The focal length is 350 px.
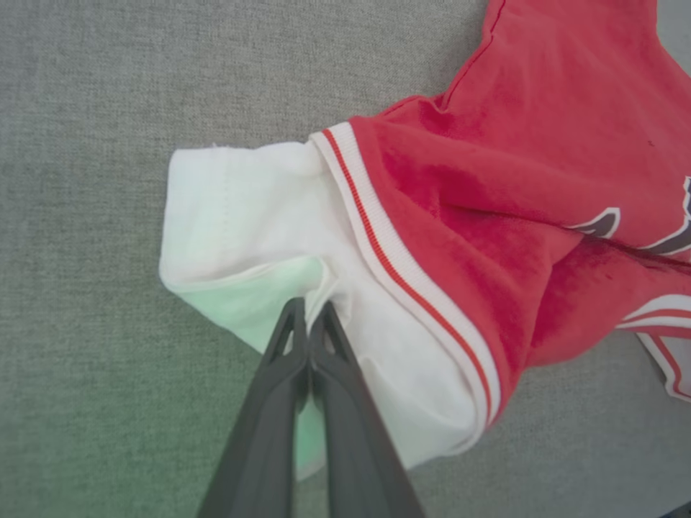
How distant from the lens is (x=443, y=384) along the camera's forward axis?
0.340 ft

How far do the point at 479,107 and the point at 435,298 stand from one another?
93 millimetres

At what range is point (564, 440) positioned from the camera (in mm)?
162

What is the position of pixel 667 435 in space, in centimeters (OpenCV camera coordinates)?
(16.7, 9.2, 18.9)

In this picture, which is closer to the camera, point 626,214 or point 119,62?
point 119,62

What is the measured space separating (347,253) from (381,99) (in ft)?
0.253

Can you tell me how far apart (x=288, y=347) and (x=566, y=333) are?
0.106m

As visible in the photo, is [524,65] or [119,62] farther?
[524,65]

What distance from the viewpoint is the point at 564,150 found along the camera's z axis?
0.160 metres

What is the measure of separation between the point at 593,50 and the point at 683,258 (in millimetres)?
127

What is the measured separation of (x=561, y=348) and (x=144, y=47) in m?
0.187

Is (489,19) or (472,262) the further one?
(489,19)

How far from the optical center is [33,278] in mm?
95

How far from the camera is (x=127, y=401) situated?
101 mm

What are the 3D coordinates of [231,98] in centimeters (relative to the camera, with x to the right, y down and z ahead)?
(-4.2, -6.0, 12.6)

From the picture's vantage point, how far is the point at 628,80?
0.210 m

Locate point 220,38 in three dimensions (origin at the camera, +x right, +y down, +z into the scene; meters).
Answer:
(-0.049, -0.086, 0.130)

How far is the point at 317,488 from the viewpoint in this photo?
0.373 ft

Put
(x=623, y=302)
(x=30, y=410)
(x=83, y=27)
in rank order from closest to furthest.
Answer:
(x=30, y=410)
(x=83, y=27)
(x=623, y=302)

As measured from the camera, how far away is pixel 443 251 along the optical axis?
11.6 cm

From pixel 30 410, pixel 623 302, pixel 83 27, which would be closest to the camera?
pixel 30 410

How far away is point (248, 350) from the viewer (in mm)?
114

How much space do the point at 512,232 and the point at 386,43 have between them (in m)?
0.099
